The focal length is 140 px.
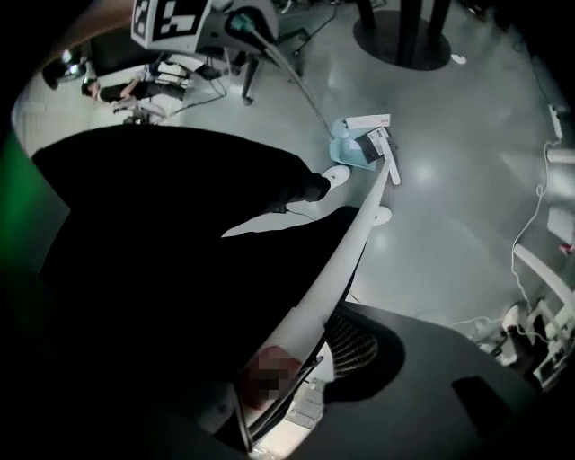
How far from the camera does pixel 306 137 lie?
29.90 inches

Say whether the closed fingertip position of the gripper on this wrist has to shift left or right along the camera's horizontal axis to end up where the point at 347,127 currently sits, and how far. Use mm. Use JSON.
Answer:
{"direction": "right", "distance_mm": 332}

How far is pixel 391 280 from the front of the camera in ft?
2.472

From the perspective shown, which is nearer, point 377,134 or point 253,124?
point 377,134

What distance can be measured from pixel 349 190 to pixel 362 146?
0.256m

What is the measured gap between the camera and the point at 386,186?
0.630m

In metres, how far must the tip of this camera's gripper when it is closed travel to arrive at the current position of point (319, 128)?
0.911

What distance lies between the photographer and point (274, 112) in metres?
0.797

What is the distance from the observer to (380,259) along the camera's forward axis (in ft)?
2.496

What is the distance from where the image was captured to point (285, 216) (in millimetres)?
1052

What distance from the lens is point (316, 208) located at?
89.4 cm

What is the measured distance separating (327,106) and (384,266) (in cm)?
105.5

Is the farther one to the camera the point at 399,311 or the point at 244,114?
the point at 244,114

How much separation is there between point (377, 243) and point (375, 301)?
48.6cm

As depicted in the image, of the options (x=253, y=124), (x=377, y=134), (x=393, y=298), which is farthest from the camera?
(x=253, y=124)

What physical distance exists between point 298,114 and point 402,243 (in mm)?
1029

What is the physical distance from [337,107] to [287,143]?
39.3 cm

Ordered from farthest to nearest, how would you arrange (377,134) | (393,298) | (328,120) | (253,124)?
(253,124) > (393,298) > (328,120) > (377,134)

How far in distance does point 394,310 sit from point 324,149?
4.092 ft

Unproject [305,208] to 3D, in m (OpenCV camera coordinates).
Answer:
(0.112, -0.138, 0.939)

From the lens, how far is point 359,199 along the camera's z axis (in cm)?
72.9

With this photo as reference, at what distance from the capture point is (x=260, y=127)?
0.892 meters

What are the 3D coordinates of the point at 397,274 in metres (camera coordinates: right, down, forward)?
(0.707, 0.299, 0.721)

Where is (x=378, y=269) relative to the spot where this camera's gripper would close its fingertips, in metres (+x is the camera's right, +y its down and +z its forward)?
(0.601, 0.222, 0.678)

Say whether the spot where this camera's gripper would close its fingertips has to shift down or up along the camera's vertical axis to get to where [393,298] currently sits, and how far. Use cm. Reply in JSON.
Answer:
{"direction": "down", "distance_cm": 45.3}

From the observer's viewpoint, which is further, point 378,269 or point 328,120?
point 378,269

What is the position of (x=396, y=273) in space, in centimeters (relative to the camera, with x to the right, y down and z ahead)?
(70.0, 29.3, 72.3)
